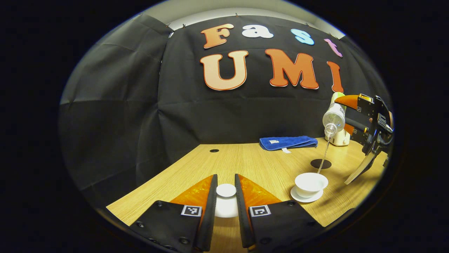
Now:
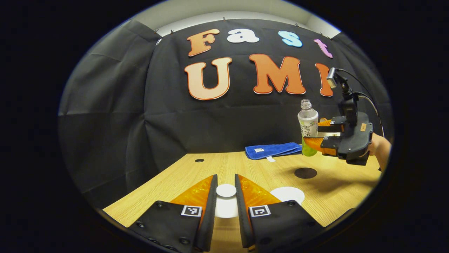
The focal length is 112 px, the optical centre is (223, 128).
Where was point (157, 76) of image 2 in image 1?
[171, 67]
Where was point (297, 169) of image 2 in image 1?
[312, 160]
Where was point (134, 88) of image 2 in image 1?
[148, 78]
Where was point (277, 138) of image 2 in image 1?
[291, 131]
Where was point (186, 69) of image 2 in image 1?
[201, 60]
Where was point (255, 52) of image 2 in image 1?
[271, 47]
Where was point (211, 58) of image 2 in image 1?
[227, 51]
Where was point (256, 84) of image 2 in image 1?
[273, 77]
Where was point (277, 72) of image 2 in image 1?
[292, 67]
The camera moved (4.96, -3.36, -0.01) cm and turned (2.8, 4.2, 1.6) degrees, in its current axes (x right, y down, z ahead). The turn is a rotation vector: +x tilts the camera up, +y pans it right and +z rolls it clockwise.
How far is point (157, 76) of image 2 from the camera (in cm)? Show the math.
In image 1: (171, 67)
Lens distortion: too large to triangulate
Depth ≈ 63.6 cm
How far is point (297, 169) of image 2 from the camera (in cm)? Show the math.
In image 1: (312, 160)
Lens distortion: too large to triangulate
Depth ≈ 38.7 cm
